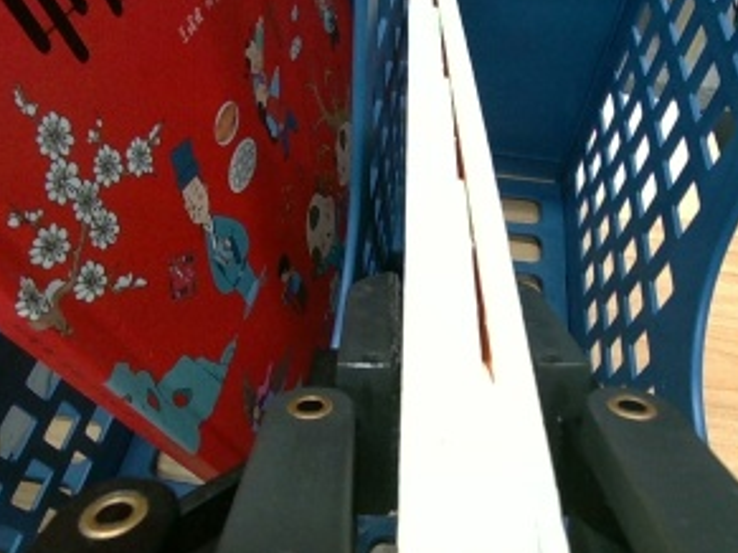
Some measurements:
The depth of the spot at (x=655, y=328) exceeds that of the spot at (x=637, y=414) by 7.6 centimeters.
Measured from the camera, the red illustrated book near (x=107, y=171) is 9.9 centimeters away.
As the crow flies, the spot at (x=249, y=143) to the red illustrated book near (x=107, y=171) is 5.1 centimeters.
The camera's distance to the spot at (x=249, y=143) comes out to 14.4 centimeters.
